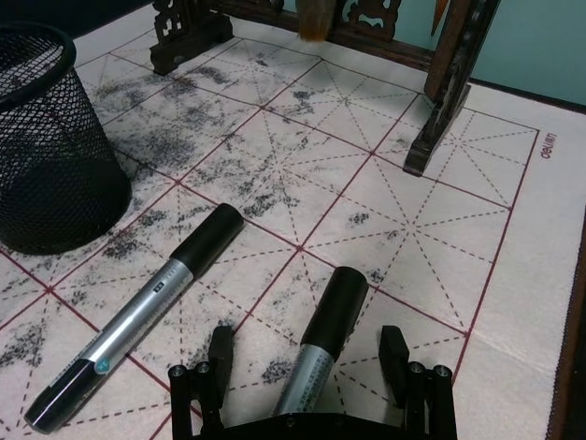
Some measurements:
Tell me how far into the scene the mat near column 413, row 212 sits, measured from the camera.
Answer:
23.7 centimetres.
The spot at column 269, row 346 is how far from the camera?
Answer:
18.2 centimetres.
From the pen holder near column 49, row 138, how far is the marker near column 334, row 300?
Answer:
15.8 centimetres.
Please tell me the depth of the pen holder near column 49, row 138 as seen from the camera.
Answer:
17.4 centimetres.
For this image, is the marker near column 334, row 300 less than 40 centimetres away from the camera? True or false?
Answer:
True.
